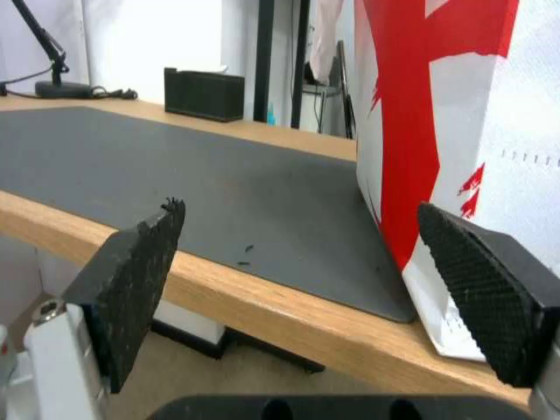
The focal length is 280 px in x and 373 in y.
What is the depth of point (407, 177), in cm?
19.9
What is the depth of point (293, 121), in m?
1.540
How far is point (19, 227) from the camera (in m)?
0.297
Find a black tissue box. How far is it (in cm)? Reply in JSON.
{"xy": [195, 94], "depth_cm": 78.9}
